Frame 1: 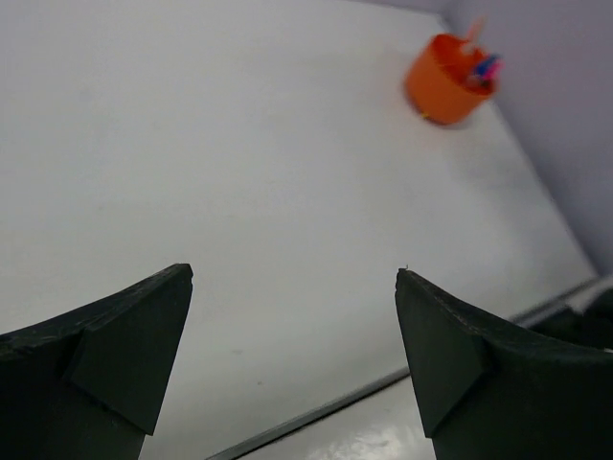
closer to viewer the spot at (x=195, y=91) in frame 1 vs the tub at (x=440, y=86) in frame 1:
the spot at (x=195, y=91) in frame 1
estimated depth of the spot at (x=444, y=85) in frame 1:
644 mm
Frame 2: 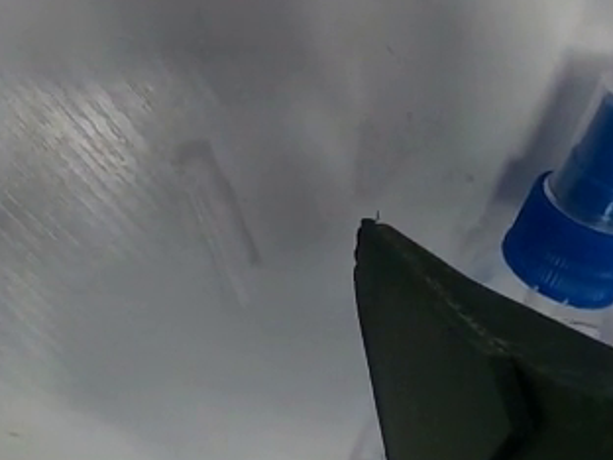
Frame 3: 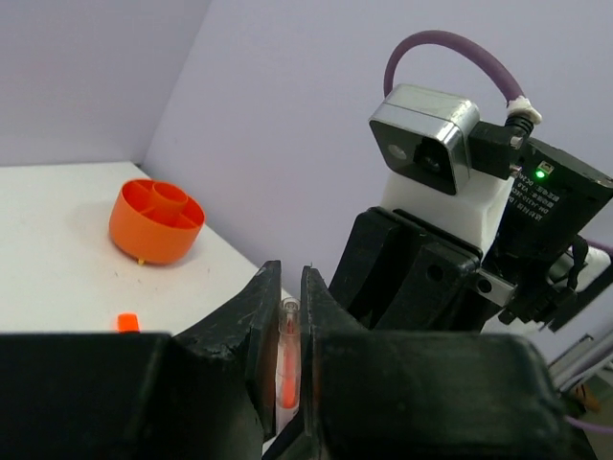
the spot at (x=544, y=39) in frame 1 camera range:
762 mm
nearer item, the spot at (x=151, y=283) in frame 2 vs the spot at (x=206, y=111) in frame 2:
the spot at (x=206, y=111) in frame 2
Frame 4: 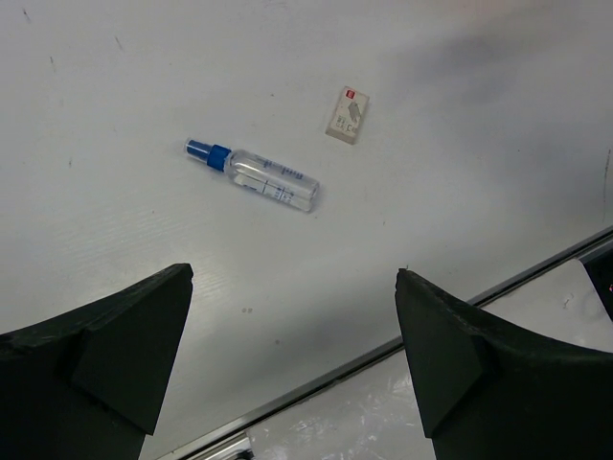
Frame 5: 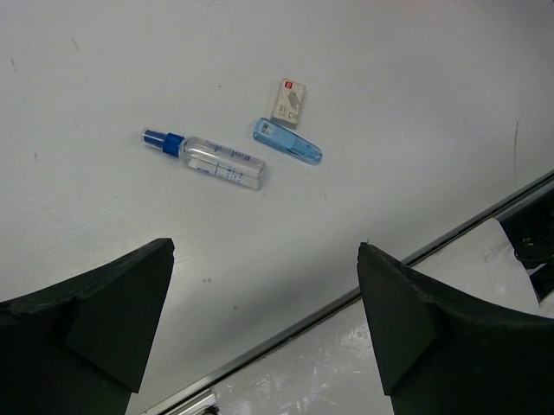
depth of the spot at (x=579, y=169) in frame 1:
744 mm
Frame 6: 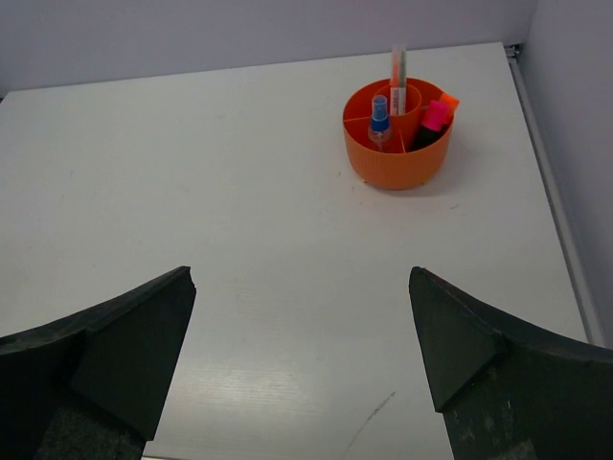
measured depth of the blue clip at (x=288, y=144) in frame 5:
387 mm
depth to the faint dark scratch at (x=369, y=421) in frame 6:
410 mm
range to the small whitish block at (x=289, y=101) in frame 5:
394 mm
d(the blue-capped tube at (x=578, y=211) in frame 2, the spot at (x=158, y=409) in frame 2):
109 mm
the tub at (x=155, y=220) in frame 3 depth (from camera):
626 mm
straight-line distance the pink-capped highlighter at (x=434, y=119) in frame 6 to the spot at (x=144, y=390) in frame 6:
463 mm
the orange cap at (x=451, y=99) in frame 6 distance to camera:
477 mm
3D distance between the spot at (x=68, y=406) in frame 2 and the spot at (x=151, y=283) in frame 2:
46 mm
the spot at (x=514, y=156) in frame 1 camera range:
775 mm
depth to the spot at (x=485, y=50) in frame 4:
461 mm
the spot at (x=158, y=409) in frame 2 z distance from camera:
193 mm
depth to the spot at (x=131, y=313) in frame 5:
109 mm
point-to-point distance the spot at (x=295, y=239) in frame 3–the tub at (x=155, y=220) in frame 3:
311 mm
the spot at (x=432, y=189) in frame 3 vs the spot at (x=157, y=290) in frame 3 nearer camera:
the spot at (x=432, y=189) in frame 3
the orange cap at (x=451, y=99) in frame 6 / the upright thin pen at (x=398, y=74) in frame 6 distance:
76 mm
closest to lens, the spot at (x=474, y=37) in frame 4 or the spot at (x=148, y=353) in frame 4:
the spot at (x=148, y=353) in frame 4
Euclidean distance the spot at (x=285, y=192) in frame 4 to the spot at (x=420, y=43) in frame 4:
260 mm
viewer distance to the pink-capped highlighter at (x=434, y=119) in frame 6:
480 mm
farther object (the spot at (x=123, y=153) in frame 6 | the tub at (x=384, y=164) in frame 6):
the spot at (x=123, y=153) in frame 6
